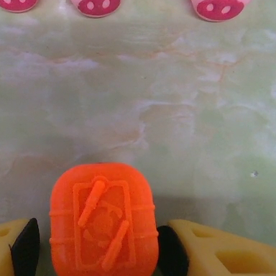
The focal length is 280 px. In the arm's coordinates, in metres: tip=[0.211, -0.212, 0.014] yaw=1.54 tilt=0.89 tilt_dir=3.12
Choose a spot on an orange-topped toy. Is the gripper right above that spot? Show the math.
Orange-topped toy: pixel (103, 225)
Spot straight below the gripper: (101, 216)
Gap right in the image ~ 0.000 m
Gap up in the image ~ -0.005 m
Image right, in the arm's axes = (cos(yaw), sin(yaw)) = (cos(1.54), sin(1.54)) = (0.031, 1.000)
Image up, in the arm's axes = (-sin(yaw), cos(yaw)) = (-1.000, 0.031)
Move = gap right * image right + gap up * image up = 0.000 * (0.031, 1.000) + (-0.005) * (-1.000, 0.031) = (0.005, 0.000) m
New position = tip + move = (0.211, -0.212) + (0.005, 0.000) = (0.216, -0.212) m
Length of the move = sqrt(0.005**2 + 0.000**2) = 0.005 m
Lined up (within 0.02 m)? 0.005 < 0.02, so yes
